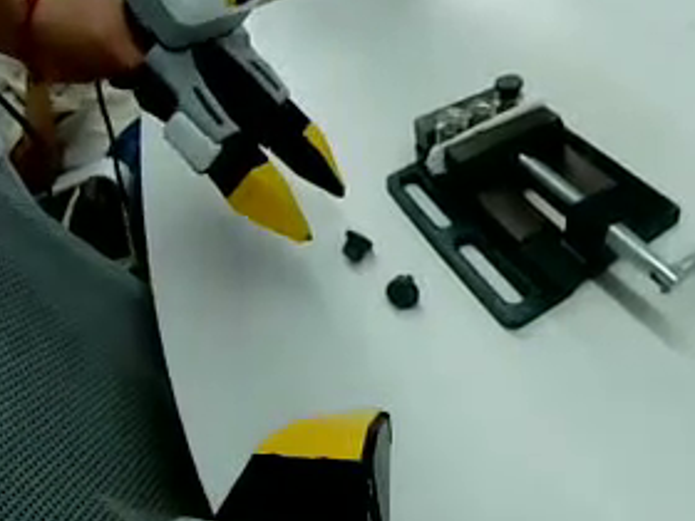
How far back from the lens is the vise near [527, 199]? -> 29.4 centimetres
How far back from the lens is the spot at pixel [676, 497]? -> 18.4 centimetres
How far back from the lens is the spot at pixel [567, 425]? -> 22.7 centimetres
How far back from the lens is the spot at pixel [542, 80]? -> 42.4 centimetres
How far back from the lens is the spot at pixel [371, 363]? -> 28.2 centimetres
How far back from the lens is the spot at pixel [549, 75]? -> 42.6 centimetres
